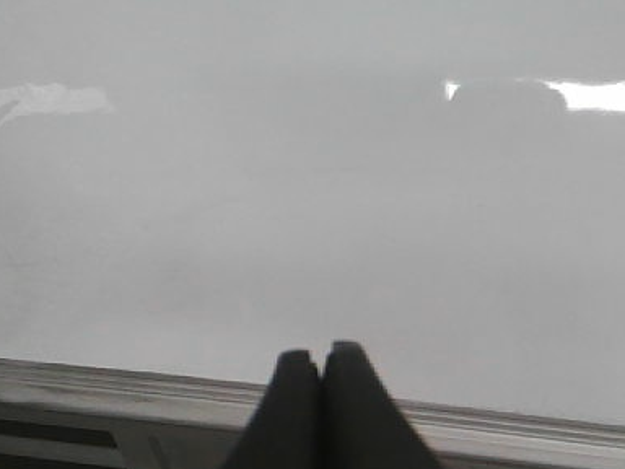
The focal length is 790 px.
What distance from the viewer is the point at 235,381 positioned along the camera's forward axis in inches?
12.80

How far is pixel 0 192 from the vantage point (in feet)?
1.102

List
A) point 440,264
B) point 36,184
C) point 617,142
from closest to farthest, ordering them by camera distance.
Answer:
1. point 617,142
2. point 440,264
3. point 36,184

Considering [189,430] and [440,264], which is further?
[189,430]

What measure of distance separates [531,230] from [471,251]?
23mm

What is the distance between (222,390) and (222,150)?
0.318ft

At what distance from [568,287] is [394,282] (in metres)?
0.062

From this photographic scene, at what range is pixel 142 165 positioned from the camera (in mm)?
317

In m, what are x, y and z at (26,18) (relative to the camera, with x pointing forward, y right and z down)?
(0.317, -0.114, -0.086)

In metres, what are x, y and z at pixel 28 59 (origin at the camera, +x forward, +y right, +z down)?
(0.320, -0.114, -0.070)

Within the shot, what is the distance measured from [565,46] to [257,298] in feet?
0.485

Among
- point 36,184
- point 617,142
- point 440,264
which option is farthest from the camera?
point 36,184

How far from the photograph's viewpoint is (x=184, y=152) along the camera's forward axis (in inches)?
12.24

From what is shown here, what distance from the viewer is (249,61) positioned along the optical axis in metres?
0.296

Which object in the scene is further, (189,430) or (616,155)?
(189,430)

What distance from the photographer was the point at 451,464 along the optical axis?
0.312m

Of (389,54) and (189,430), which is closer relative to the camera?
(389,54)

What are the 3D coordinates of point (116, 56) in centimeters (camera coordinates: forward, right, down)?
(31.0, -7.7, -7.0)

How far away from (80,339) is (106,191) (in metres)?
0.065

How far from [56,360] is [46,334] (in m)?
0.012

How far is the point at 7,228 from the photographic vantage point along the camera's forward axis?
1.111ft

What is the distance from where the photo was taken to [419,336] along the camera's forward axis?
0.991 feet

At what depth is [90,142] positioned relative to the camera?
32.1 centimetres
